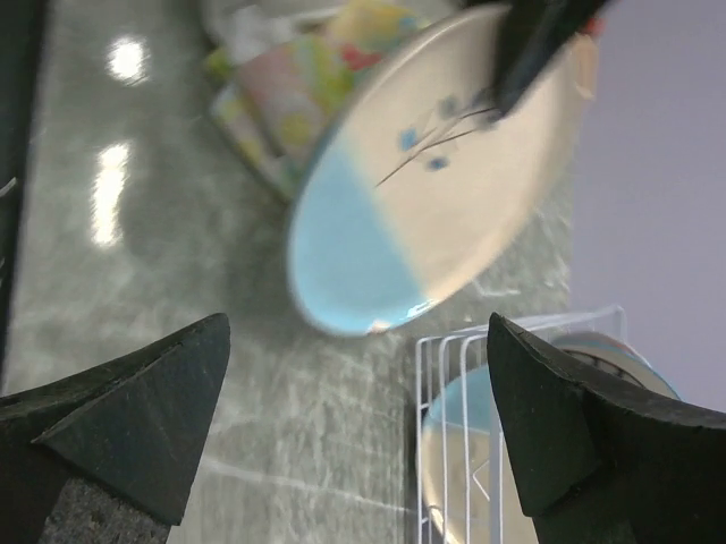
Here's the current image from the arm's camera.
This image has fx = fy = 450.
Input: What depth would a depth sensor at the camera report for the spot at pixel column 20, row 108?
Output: 22.7 cm
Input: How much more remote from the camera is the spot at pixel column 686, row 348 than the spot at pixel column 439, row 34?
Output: 42.0 cm
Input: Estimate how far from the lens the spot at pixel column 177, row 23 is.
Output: 28.4 cm
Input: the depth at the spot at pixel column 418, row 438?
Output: 42.9 cm
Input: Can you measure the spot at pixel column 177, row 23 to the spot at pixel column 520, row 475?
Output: 31.6 cm
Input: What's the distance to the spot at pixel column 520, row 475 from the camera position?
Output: 11.4 cm
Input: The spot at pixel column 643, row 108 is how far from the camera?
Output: 67.3 cm
